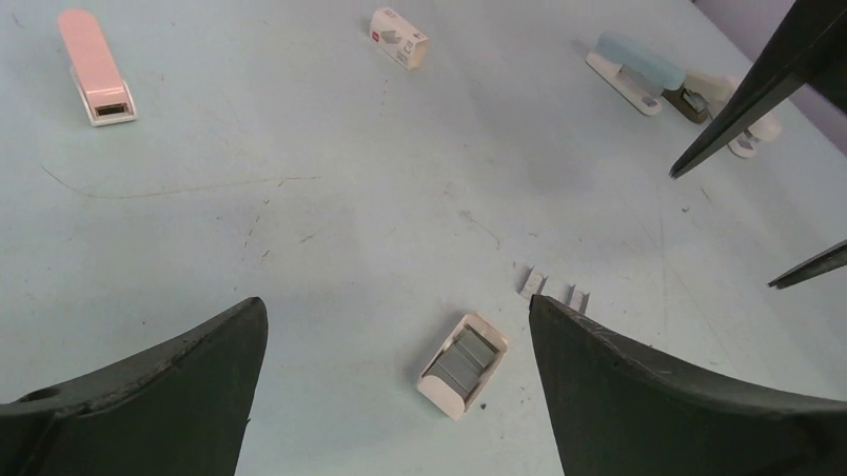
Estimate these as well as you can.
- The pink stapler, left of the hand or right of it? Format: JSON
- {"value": "left"}
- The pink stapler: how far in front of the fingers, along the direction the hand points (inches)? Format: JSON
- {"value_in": 6.8}
